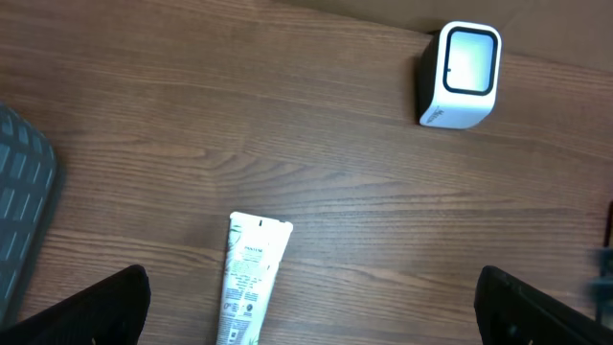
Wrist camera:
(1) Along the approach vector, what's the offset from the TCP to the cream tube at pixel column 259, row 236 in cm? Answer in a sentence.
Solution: The approach-axis offset between the TCP and the cream tube at pixel column 259, row 236 is 22.8 cm.
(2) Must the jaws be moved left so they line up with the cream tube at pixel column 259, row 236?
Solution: Yep
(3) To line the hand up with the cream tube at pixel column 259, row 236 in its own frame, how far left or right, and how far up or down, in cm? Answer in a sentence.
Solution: The sideways and vertical offset from the gripper's axis to the cream tube at pixel column 259, row 236 is 5.9 cm left and 15.7 cm down.
